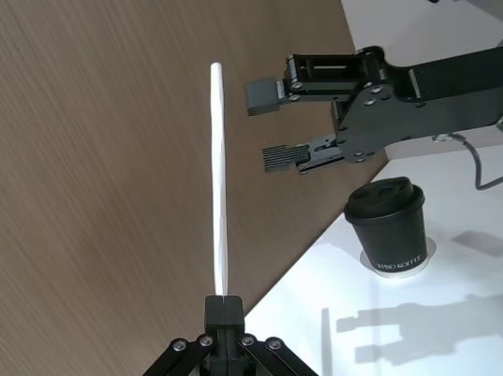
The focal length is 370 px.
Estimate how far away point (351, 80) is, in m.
0.192
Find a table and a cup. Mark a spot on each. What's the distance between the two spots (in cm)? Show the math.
Table: at (435, 338), depth ≈ 35.1 cm
Cup: at (390, 229), depth ≈ 41.1 cm
Gap in the image plane ≈ 10.5 cm
Depth gap = 41.1 − 35.1 = 6.0 cm
Distance = √(gap in the image plane² + depth gap²) = √(10.5² + 6.0²) = 12.1 cm
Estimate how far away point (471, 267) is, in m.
0.408
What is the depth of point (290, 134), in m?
0.581
